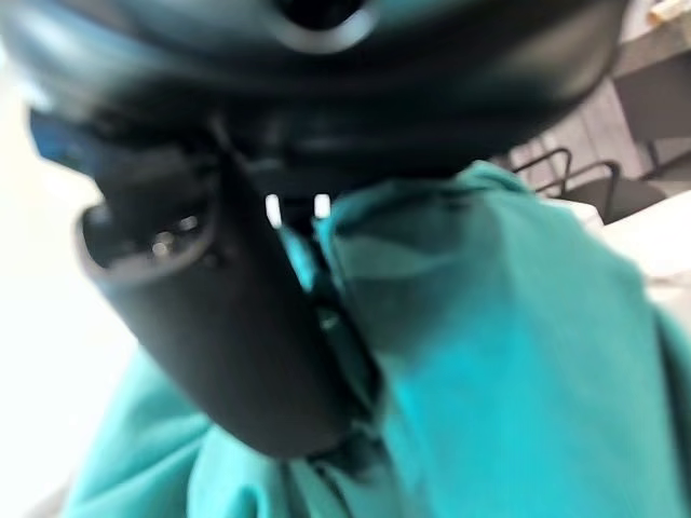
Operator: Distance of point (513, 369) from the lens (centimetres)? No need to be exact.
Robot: 8 centimetres
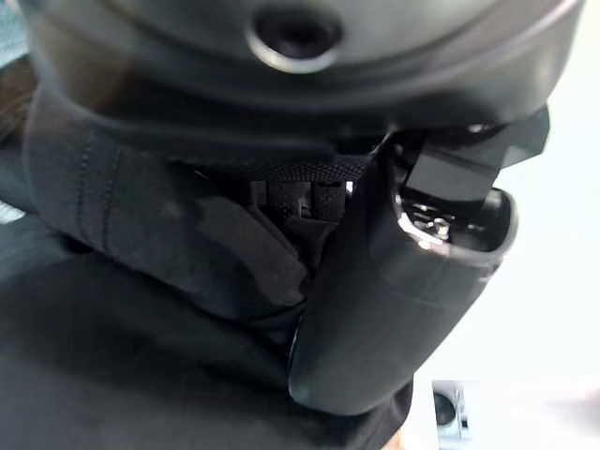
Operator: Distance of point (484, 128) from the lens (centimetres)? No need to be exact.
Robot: 7 centimetres
